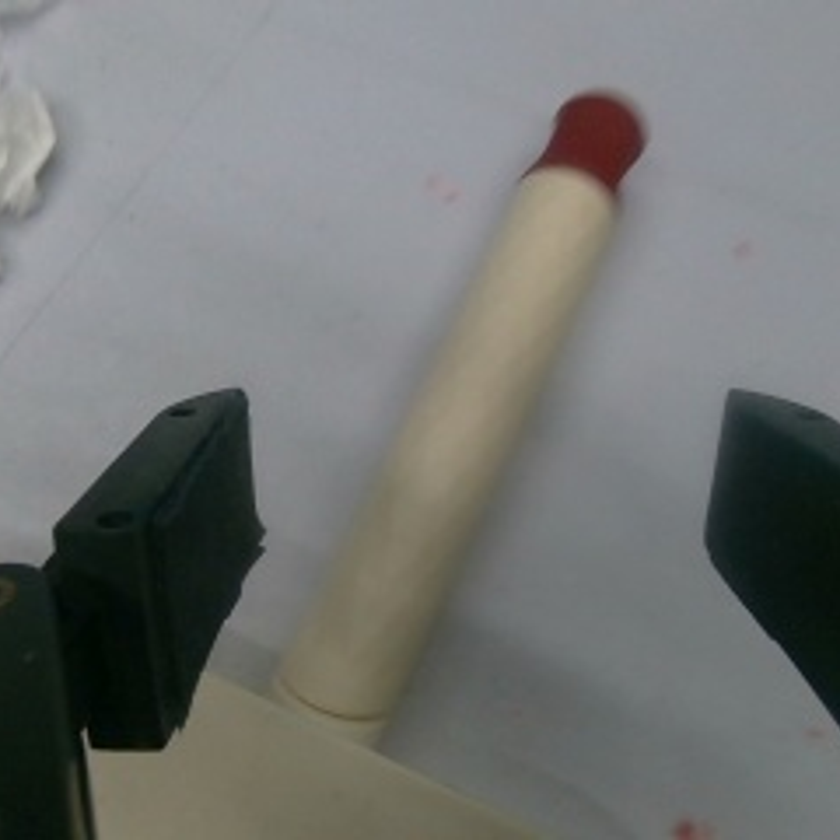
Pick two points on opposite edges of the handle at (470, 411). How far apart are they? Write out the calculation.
Actual size ≈ 2.1 cm
Edges: (422, 388), (517, 435)
Size in the image = √((517 − 422)² + (435 − 388)²) = 106 px
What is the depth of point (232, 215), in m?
0.17
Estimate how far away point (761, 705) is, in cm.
14.0
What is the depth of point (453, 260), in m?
0.17
